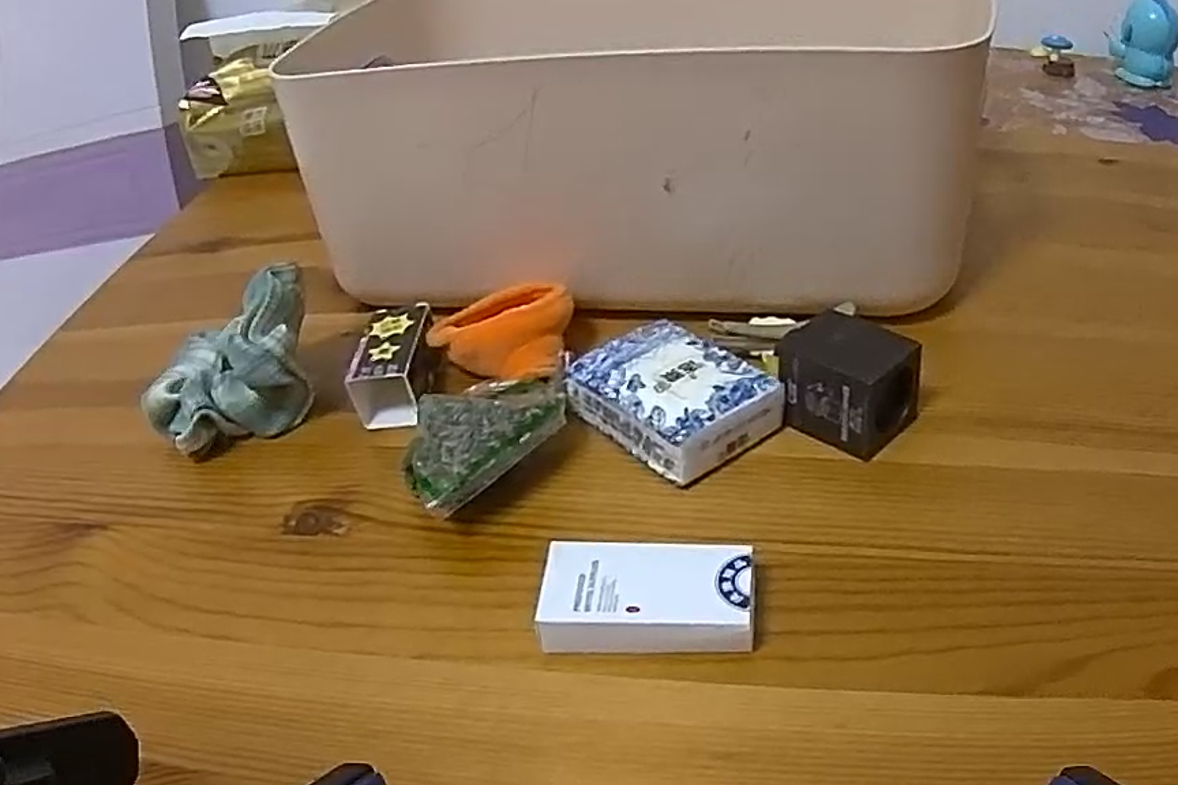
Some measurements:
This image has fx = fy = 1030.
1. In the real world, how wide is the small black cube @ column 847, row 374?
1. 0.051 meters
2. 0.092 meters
1.
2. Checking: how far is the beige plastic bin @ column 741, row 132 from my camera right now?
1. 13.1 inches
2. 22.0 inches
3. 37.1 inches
1.
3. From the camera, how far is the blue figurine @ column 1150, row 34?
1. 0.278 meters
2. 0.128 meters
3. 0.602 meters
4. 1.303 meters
3.
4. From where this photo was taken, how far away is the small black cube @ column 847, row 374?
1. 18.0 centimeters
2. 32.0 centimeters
2.
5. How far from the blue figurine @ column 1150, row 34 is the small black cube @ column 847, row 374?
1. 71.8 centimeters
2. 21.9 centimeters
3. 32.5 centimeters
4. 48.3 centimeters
4.
